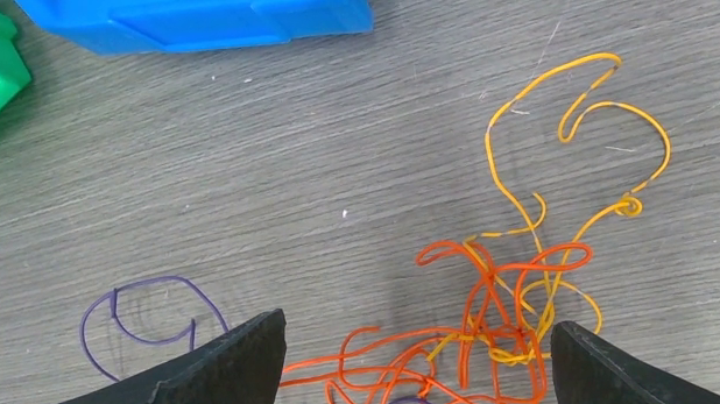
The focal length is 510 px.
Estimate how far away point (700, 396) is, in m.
0.09
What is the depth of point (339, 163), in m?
0.25
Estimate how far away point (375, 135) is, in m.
0.25
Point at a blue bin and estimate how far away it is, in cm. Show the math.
Location: (115, 20)
Endpoints: (35, 22), (372, 22)
Size in the image = 372 - 35 = 337 px
Real size: about 15.4 cm
Distance from the camera = focal length * real size / size in the image = 510 * 15.4 / 337 = 23.3 cm
